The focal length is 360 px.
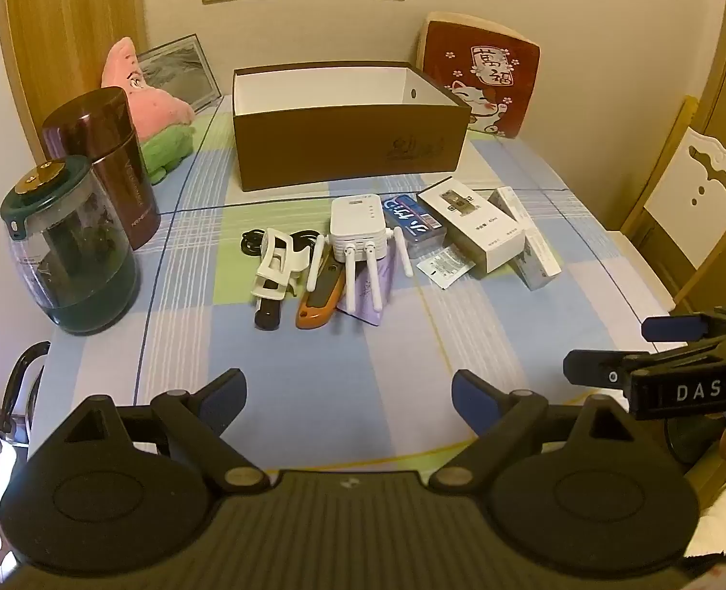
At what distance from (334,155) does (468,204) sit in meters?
0.194

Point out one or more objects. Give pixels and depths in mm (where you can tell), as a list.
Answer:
- checked cloth [359, 356]: 323 mm
- white clip holder [275, 265]
- pink plush [152, 106]: 396 mm
- white carton [475, 229]: 377 mm
- open brown box [350, 149]: 466 mm
- brown canister [104, 163]: 289 mm

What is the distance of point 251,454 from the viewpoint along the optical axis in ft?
0.836

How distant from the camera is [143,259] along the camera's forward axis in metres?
0.376

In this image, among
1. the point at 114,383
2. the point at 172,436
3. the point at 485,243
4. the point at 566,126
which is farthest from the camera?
the point at 566,126

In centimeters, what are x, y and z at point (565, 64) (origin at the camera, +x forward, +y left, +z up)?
(79.6, -62.9, 69.4)

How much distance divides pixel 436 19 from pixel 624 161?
116.3 cm

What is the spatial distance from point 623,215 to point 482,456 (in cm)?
191.2

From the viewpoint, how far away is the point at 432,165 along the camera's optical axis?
529 millimetres

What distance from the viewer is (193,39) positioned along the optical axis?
1.853 feet

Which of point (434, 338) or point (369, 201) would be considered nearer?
point (434, 338)

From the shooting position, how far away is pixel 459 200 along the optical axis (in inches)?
16.35

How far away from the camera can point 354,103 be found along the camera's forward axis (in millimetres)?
641

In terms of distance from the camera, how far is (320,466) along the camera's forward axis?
25.5cm

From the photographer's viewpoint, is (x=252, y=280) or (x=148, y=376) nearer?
(x=148, y=376)

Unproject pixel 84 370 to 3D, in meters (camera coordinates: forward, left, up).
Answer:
(0.272, 0.276, -0.077)

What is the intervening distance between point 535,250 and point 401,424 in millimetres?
242

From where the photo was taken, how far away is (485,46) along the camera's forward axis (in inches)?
20.84
